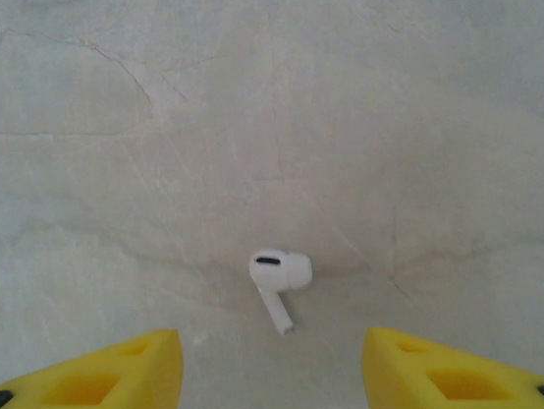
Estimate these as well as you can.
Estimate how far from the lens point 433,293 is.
132 millimeters.
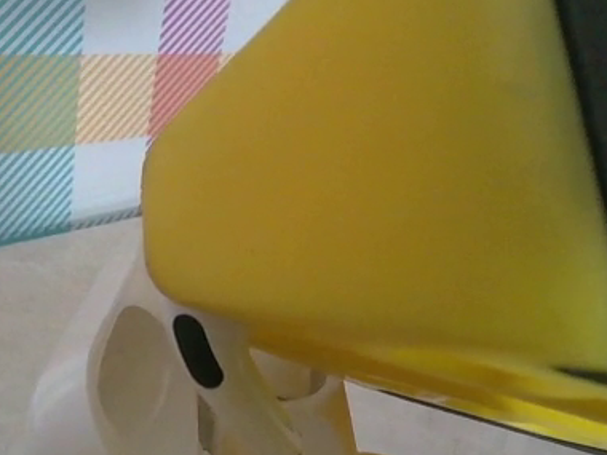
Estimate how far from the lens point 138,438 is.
64 millimeters.
